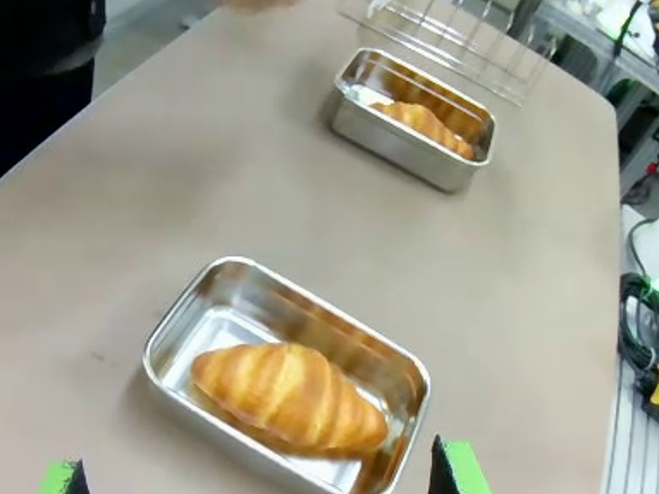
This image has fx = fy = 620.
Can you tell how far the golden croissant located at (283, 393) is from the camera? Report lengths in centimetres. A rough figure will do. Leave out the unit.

42

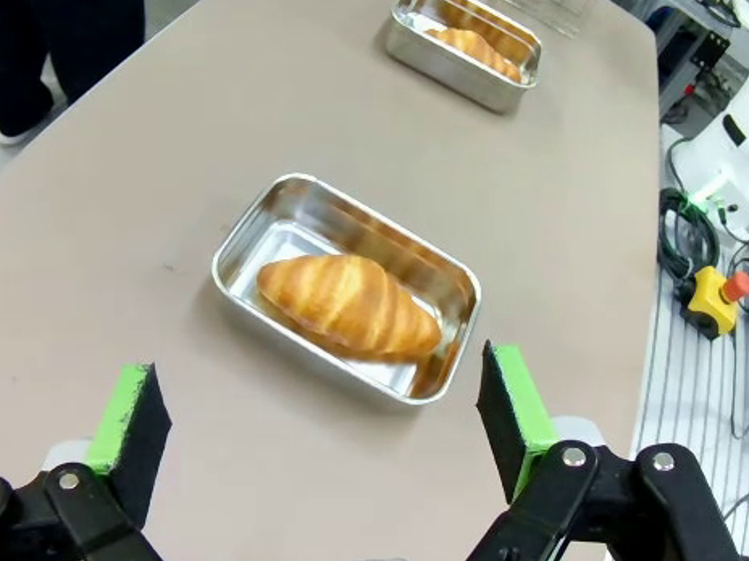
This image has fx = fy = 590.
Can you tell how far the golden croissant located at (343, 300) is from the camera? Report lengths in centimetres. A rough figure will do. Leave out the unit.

42

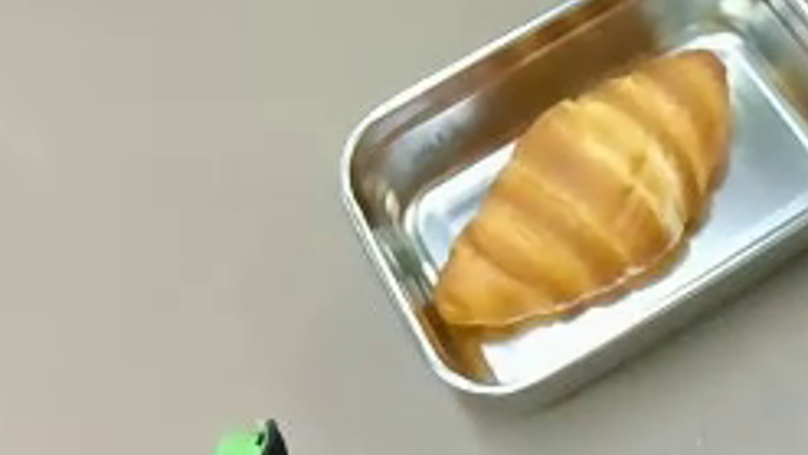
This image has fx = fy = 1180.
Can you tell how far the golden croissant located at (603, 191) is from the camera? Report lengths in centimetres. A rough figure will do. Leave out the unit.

43

